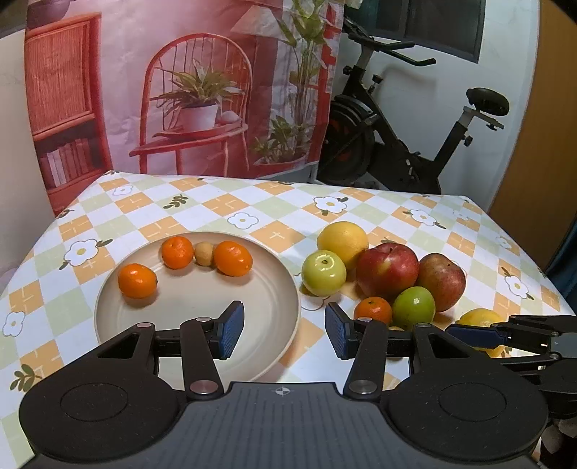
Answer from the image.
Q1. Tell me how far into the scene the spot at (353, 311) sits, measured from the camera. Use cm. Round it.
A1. The depth is 27 centimetres.

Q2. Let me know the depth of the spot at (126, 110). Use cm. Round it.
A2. That's 59 centimetres.

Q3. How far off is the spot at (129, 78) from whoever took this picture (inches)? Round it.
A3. 21 inches.

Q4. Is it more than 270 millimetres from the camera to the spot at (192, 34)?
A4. Yes

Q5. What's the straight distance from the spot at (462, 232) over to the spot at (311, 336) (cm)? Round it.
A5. I'd say 38 centimetres.

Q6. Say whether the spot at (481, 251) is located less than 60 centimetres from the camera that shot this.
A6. Yes

